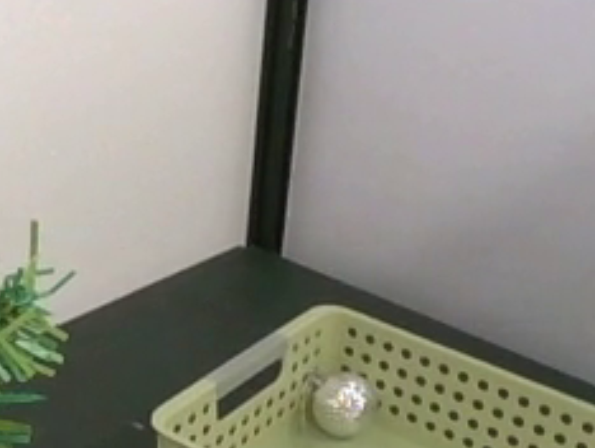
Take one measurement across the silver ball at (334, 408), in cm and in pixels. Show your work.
Actual size ≈ 4.6 cm
Edges: (322, 428), (356, 374)
Size in pixels = √((356 − 322)² + (428 − 374)²) = 64 px
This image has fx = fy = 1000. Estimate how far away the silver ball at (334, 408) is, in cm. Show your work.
Depth = focal length × actual size ÷ size in pixels = 1000 × 4.6 ÷ 64 = 71.9 cm
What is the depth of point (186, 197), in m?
0.955
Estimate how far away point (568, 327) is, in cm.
88.0
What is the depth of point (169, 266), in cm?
97.5
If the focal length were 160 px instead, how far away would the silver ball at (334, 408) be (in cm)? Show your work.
Depth = focal length × actual size ÷ size in pixels = 160 × 4.6 ÷ 64 = 11.5 cm
